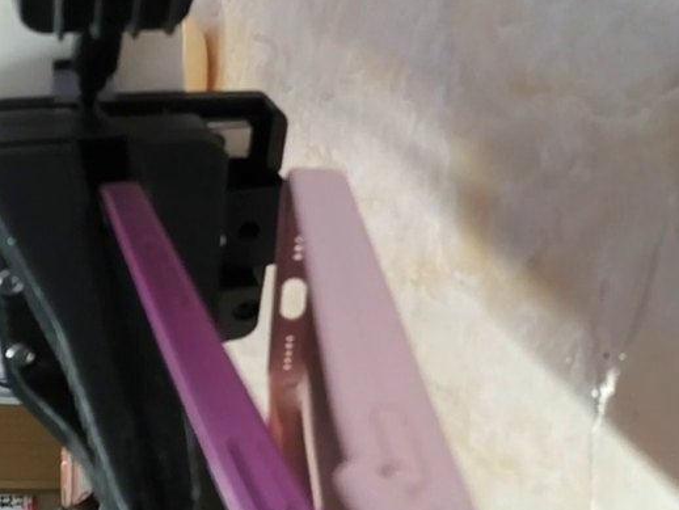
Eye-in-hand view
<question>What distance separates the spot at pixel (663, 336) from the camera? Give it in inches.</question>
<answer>~5.6 inches</answer>
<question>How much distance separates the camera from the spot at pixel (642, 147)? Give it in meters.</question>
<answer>~0.150 meters</answer>
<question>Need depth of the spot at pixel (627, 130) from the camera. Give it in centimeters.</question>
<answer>~15.5 centimeters</answer>
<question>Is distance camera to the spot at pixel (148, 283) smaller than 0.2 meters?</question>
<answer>Yes</answer>
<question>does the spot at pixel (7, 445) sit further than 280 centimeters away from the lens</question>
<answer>No</answer>
